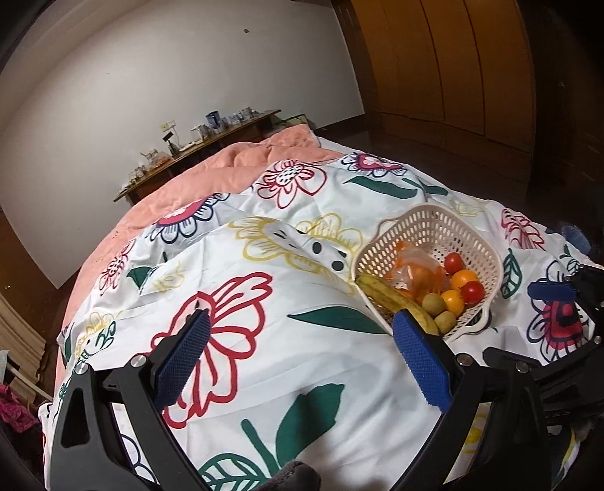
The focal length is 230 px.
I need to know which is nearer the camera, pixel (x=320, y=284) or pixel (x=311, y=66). Pixel (x=320, y=284) is closest.
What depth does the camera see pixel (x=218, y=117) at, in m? It's roughly 2.07 m from the lens.
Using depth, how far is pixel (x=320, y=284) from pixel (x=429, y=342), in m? Looks like 0.17 m.
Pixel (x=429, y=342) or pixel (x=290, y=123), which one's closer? It's pixel (x=429, y=342).
